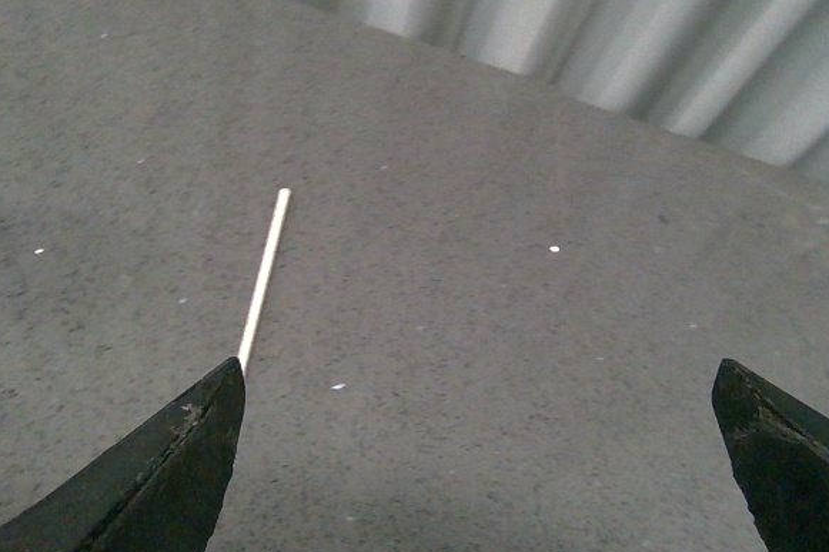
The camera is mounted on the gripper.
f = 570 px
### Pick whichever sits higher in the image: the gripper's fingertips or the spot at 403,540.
the gripper's fingertips

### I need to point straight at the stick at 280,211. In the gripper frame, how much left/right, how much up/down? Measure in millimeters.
108 millimeters left, 108 millimeters down

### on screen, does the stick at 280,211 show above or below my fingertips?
above

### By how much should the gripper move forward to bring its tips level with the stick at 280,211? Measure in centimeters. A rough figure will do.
approx. 28 centimeters

